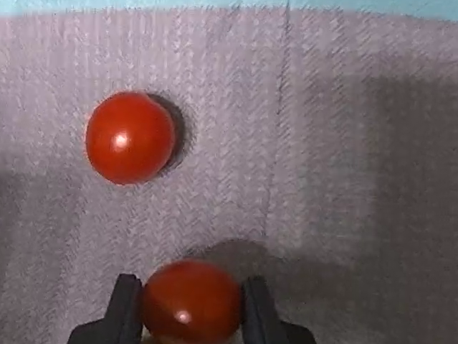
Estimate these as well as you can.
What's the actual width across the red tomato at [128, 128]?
3.1 cm

